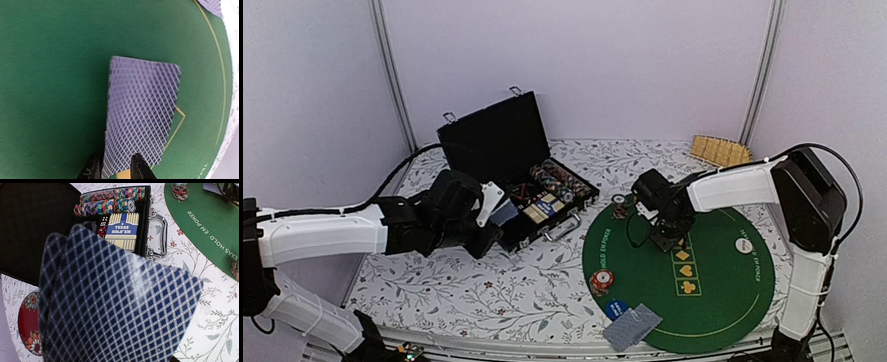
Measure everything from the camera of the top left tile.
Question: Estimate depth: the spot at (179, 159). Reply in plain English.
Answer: I'd estimate 6.0 inches.

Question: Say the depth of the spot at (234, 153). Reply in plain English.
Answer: 10.8 inches, roughly.

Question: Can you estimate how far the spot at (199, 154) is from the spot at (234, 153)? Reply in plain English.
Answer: The distance is about 8.0 inches.

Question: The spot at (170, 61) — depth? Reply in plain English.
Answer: About 4.3 inches.

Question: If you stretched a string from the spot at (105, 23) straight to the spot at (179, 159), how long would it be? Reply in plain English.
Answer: I'd say 6.2 inches.

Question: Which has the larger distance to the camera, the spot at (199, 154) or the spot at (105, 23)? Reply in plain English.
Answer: Farther: the spot at (199, 154)

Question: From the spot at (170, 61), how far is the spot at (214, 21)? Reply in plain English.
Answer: Looks like 3.7 inches.

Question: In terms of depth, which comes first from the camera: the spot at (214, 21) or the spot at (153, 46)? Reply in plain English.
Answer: The closer one is the spot at (153, 46).

